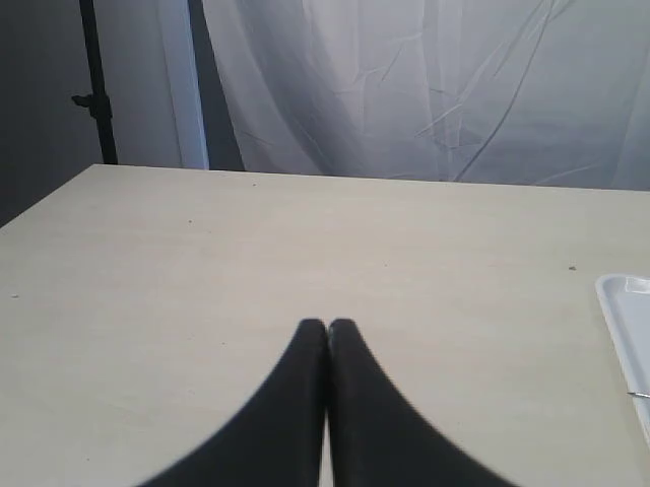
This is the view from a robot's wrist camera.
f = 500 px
How much space is there between your fingertips and the tray near (625, 304) in millimetres? Just the number.
423
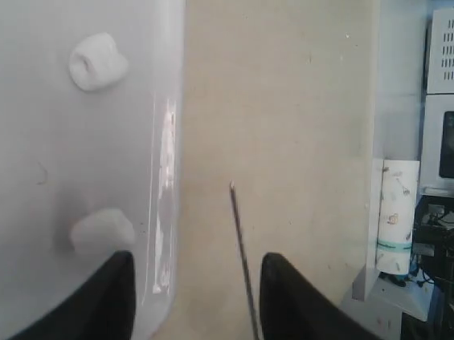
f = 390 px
How much space is there between your fingertips and the thin metal skewer near (244, 265) in millimetres? Just the number.
249
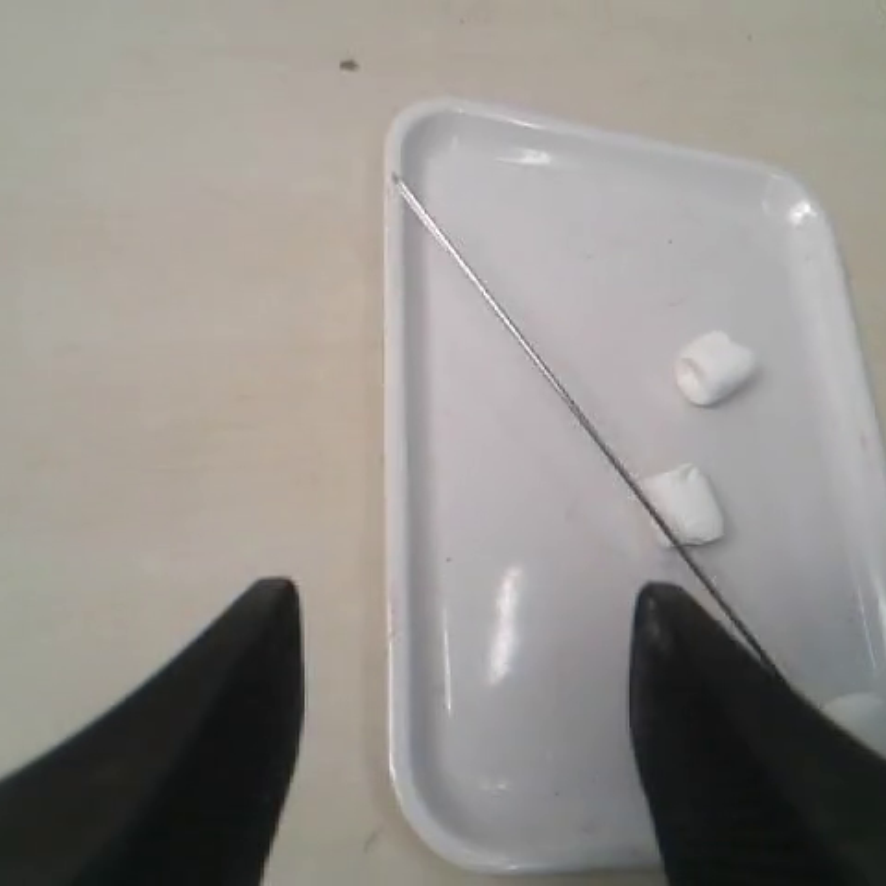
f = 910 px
How much space is there between your fingertips and the white tray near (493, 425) in millimetres? Just the number.
194
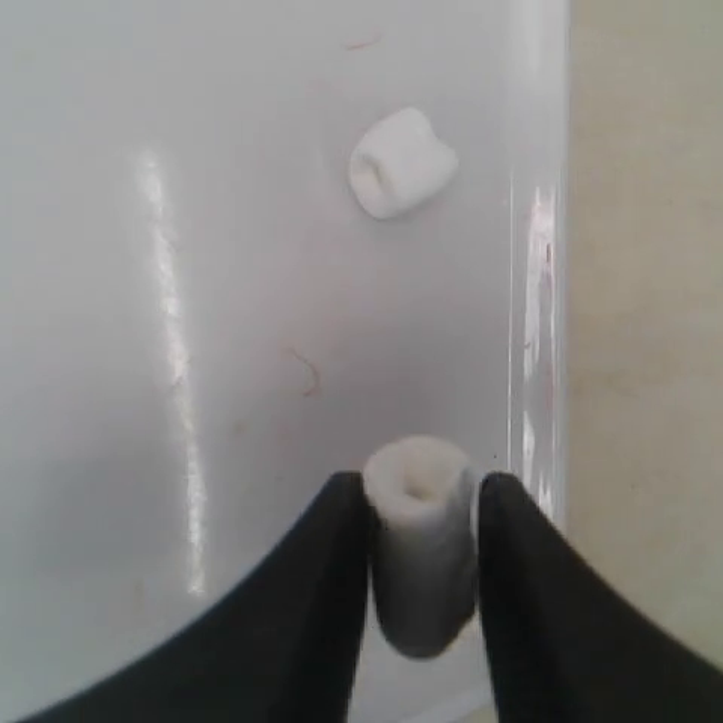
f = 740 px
How much space is there between your fingertips and the tray near (92, 378) in millimetres? Just the number.
83
